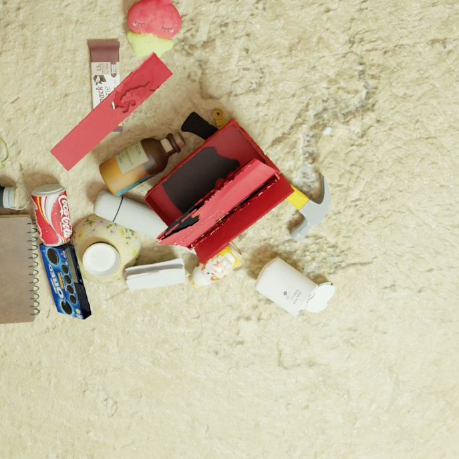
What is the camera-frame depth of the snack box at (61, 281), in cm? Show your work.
Opposite edges: (58, 246), (77, 318)
Physical span across the view: about 14.3 cm
Apparent span = sqrt((77 - 58)^2 + (318 - 246)^2) = 74 px
Focal length: about 610 px
Distance from the camera = focal length * physical span / apparent span = 610 * 14.3 / 74 = 117.9 cm
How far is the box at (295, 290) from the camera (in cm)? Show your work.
Opposite edges: (259, 273), (327, 306)
Physical span across the view: about 14.6 cm
Apparent span = sqrt((327 - 259)^2 + (306 - 273)^2) = 76 px
Distance from the camera = focal length * physical span / apparent span = 610 * 14.6 / 76 = 117.2 cm
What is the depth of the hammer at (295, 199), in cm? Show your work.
Opposite edges: (192, 112), (311, 229)
Physical span across the view: about 30.2 cm
Apparent span = sqrt((311 - 192)^2 + (229 - 112)^2) = 167 px
Distance from the camera = focal length * physical span / apparent span = 610 * 30.2 / 167 = 110.3 cm
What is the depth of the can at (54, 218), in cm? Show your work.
Opposite edges: (46, 184), (56, 246)
Physical span across the view: about 11.6 cm
Apparent span = sqrt((56 - 46)^2 + (246 - 184)^2) = 63 px
Distance from the camera = focal length * physical span / apparent span = 610 * 11.6 / 63 = 112.3 cm
